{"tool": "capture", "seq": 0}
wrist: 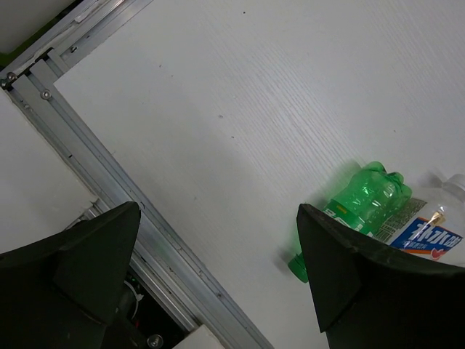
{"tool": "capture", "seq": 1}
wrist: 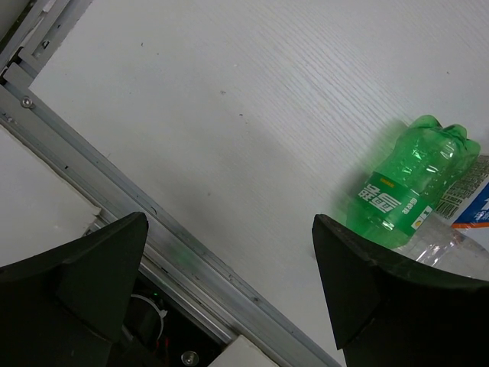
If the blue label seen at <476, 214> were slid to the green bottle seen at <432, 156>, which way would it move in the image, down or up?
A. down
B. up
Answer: B.
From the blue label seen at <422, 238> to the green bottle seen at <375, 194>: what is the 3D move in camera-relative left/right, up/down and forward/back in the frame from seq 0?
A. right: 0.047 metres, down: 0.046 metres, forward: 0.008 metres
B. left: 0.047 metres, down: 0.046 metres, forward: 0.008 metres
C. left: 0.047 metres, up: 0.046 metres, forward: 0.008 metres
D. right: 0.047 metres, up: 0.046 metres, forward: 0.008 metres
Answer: C.
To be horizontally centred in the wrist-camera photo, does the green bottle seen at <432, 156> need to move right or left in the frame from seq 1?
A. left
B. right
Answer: A.
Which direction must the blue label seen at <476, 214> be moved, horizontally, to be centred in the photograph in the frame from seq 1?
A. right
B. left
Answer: B.
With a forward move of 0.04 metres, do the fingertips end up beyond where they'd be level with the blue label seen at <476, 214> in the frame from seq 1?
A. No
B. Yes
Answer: A.
